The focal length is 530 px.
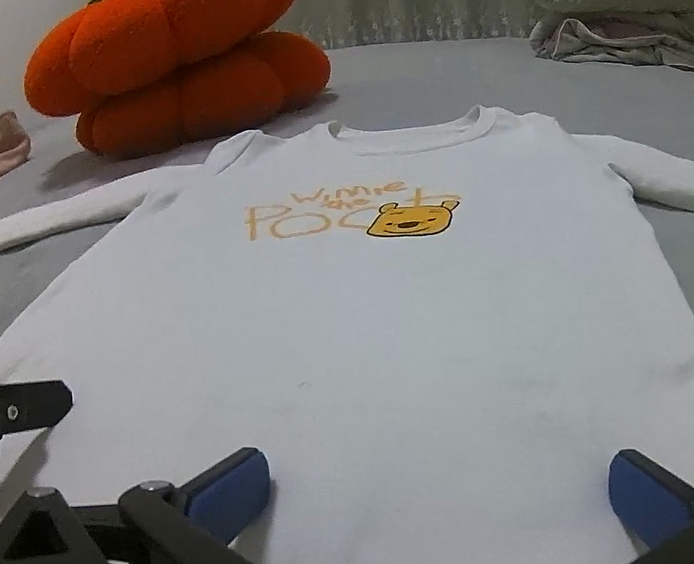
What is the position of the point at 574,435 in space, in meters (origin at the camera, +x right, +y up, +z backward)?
(0.060, -0.040, -0.127)

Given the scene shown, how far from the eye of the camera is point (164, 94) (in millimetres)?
479

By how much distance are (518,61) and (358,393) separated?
81.2 cm

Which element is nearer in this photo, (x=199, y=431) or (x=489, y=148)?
(x=199, y=431)

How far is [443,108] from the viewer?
522 mm

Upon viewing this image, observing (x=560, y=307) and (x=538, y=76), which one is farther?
(x=538, y=76)

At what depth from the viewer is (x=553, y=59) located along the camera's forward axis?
2.675 ft

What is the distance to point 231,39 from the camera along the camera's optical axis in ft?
1.486

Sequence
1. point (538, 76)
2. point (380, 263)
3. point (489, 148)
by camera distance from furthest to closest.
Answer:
point (538, 76) > point (489, 148) > point (380, 263)

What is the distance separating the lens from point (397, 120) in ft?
1.642

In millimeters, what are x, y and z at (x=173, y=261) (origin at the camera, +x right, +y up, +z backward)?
(-89, 12, -262)

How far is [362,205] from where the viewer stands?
0.298 m

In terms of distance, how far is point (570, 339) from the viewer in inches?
6.31

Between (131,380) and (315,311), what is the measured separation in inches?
3.00

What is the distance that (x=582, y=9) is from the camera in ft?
2.480

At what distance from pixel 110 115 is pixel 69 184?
0.100 metres

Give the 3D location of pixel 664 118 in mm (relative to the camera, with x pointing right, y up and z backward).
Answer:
(300, 169, -432)

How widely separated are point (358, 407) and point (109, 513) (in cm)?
8.9

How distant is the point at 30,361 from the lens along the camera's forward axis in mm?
211

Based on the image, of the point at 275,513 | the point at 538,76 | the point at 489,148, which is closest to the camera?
the point at 275,513

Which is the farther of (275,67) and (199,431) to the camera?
(275,67)
